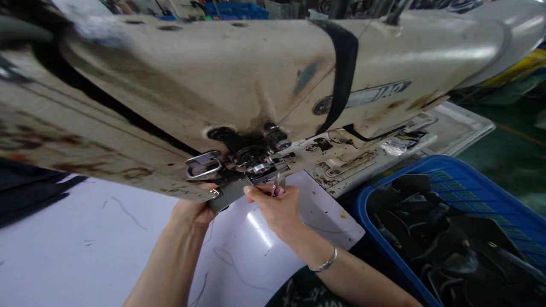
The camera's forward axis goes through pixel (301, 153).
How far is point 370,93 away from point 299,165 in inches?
8.76

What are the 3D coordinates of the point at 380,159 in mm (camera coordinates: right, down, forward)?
(285, 29, 486)

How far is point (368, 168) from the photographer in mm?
466

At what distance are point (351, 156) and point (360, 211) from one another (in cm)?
19.7

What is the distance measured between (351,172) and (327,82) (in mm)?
414

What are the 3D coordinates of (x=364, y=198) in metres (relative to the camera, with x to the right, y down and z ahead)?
(0.178, 0.169, 0.381)

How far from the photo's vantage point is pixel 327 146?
32.0cm

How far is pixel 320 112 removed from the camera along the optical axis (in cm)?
11.1

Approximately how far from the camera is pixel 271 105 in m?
0.083

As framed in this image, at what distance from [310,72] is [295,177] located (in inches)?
14.50

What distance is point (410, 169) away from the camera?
0.443 m

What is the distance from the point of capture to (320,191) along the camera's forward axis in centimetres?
39.0

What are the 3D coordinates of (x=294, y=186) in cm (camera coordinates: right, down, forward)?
(-1.3, 7.9, 23.9)

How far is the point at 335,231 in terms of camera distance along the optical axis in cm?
33.6

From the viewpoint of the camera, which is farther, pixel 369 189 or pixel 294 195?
pixel 369 189

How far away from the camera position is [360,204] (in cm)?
36.8

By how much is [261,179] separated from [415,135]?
644 mm

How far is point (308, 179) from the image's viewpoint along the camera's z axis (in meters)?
0.411

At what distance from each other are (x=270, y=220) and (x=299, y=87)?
22.1cm
